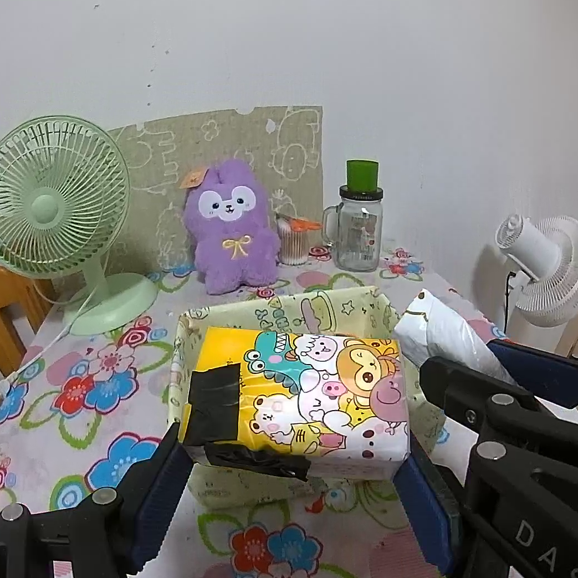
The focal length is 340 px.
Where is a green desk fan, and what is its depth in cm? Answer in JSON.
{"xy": [52, 191], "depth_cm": 29.2}
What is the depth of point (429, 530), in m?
0.071
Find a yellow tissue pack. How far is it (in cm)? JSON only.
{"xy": [277, 403], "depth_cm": 10.8}
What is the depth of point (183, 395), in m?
0.233
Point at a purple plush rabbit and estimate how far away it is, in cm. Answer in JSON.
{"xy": [228, 218], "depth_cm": 49.2}
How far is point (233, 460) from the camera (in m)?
0.104
